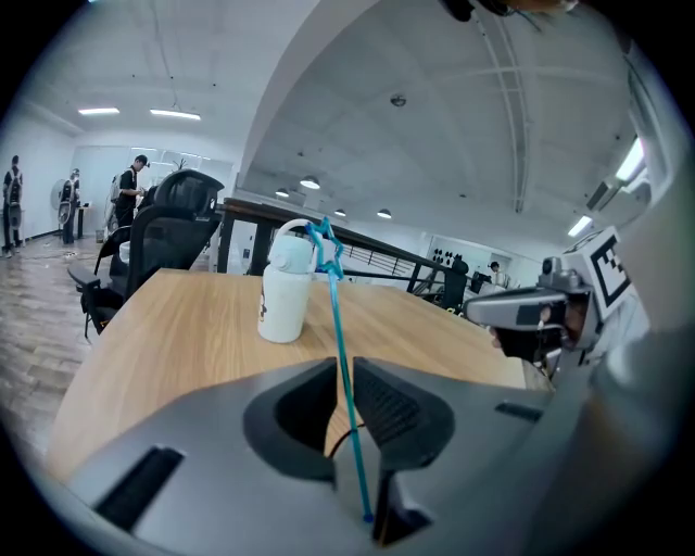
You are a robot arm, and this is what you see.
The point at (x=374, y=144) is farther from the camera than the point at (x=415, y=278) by 164 cm.
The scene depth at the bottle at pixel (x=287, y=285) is 25 cm.
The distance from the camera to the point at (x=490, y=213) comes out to 379 cm.
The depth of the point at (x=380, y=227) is 683 cm.
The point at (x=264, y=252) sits 66 cm from the camera.
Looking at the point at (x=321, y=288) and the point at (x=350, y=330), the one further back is the point at (x=321, y=288).
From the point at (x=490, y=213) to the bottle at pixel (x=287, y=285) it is 603 cm.
